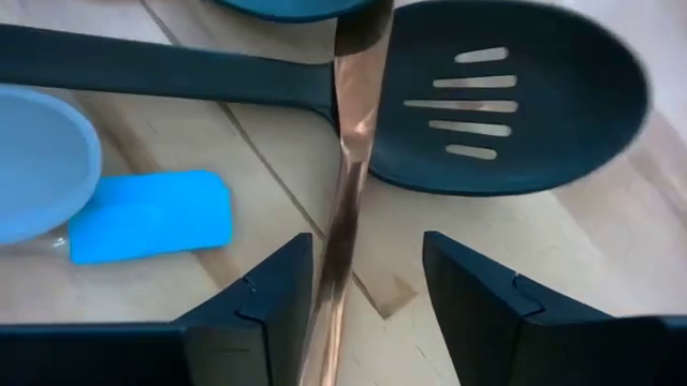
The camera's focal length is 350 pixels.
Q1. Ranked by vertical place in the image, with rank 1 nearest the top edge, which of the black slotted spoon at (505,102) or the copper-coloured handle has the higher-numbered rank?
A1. the copper-coloured handle

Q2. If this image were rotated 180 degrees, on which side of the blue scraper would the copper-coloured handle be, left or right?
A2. left

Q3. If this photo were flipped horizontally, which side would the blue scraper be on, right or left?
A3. right

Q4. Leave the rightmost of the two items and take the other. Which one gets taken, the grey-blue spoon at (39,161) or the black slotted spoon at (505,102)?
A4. the grey-blue spoon

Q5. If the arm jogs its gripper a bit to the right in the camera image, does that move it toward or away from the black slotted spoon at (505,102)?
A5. toward

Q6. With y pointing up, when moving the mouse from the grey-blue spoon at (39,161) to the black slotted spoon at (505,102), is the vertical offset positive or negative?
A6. positive

